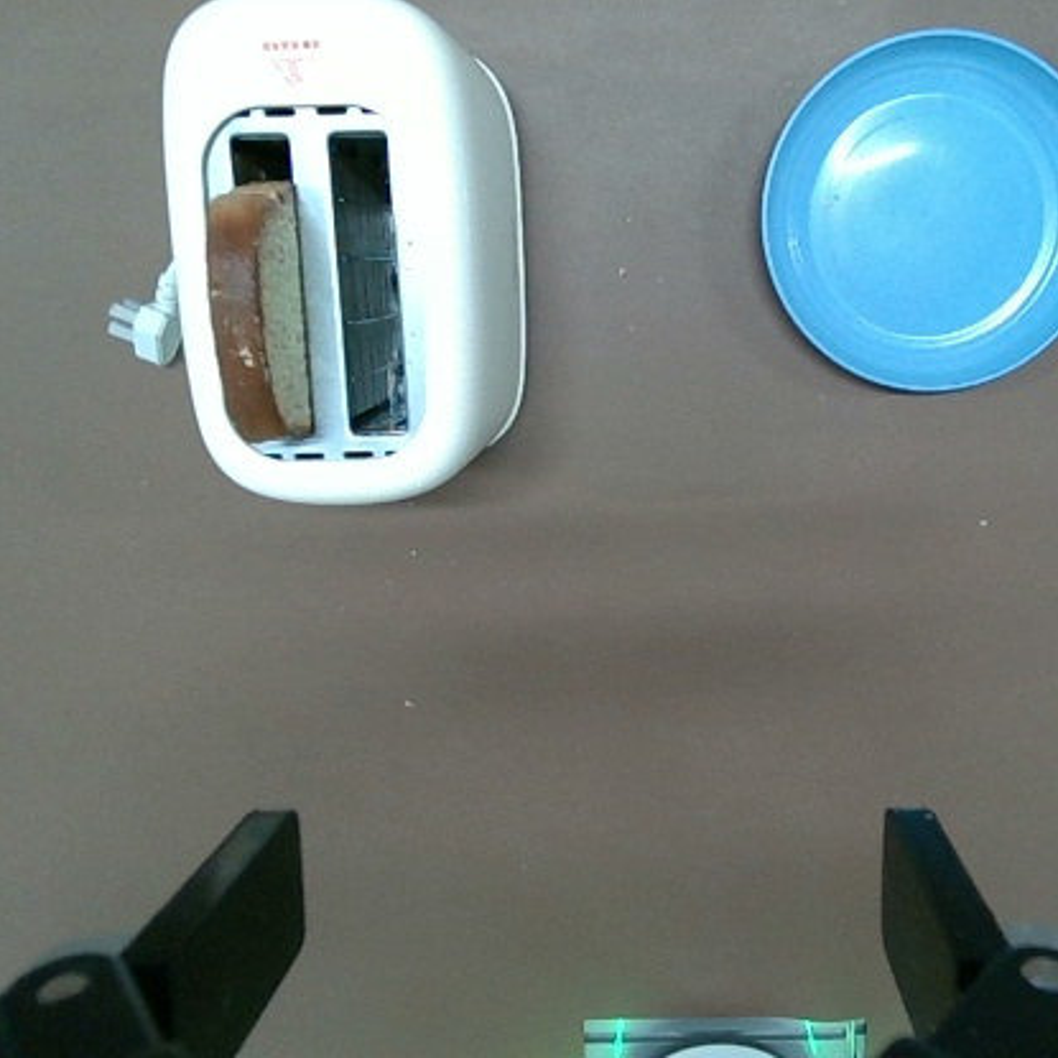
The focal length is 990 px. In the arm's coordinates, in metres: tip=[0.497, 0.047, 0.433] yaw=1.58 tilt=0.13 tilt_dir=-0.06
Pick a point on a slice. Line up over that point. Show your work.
Slice: pixel (256, 286)
Where the gripper would land: (647, 401)
Error right in the picture ≈ -0.141 m
Error up in the picture ≈ 0.081 m
Picture right, in the arm's axes = (cos(yaw), sin(yaw)) = (cos(1.58), sin(1.58)) = (-0.009, 1.000)
Picture up, in the arm's axes = (-sin(yaw), cos(yaw)) = (-1.000, -0.009)
Move = error right · picture right + error up · picture up = -0.141 · (-0.009, 1.000) + 0.081 · (-1.000, -0.009) = (-0.080, -0.142) m
Target = tip + move = (0.497, 0.047) + (-0.080, -0.142) = (0.417, -0.095) m
Distance to move = √((-0.080)² + (-0.142)²) = 0.163 m
Already lined up (within 0.02 m)? 0.163 ≥ 0.02, so no
